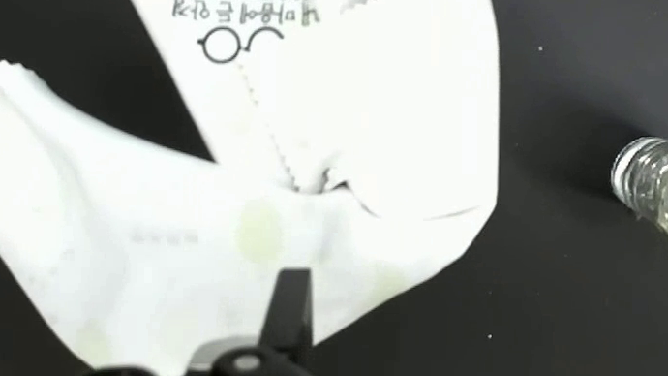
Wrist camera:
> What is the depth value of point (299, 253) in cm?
~19.2 cm
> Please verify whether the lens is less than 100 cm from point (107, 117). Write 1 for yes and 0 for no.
1
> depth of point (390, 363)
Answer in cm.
~48.1 cm
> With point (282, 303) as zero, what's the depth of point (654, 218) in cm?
~27.1 cm
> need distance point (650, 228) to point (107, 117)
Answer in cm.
~35.6 cm
